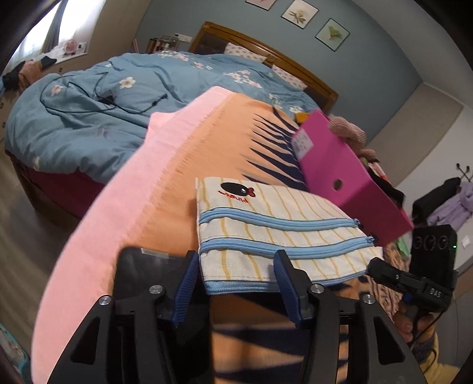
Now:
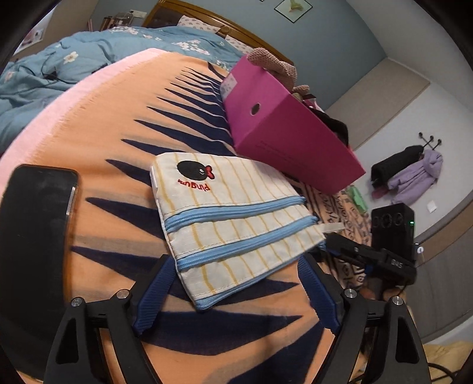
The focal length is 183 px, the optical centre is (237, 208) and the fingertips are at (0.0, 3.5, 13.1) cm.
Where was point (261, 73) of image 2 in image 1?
[340, 144]
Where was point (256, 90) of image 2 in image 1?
[336, 163]
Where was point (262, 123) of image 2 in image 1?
[346, 203]
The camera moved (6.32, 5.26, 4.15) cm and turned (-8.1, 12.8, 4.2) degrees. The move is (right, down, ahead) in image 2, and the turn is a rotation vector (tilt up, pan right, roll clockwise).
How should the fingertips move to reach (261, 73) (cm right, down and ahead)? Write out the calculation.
In image 1: (340, 144)
Lens distortion: too large to triangulate
Depth ≈ 21.8 cm
Right of the camera ≈ 3.7 cm
Down from the camera ≈ -20.3 cm
Offset = (right, down, depth) − fingertips = (3.7, -20.3, 21.8) − (0.0, 3.5, 13.1) = (3.7, -23.8, 8.7) cm
Between the fingers? no
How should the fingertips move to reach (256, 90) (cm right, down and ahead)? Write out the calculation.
In image 1: (336, 163)
Lens distortion: too large to triangulate
Depth ≈ 22.2 cm
Right of the camera ≈ 2.7 cm
Down from the camera ≈ -17.0 cm
Offset = (right, down, depth) − fingertips = (2.7, -17.0, 22.2) − (0.0, 3.5, 13.1) = (2.7, -20.5, 9.1) cm
Between the fingers? no
